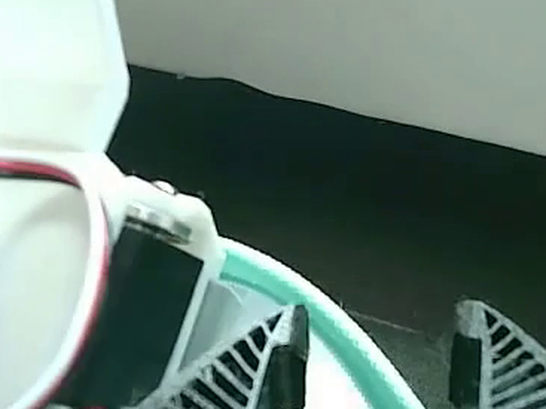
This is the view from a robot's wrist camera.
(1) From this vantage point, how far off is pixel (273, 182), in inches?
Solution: 19 in
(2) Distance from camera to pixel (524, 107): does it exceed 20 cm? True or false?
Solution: true
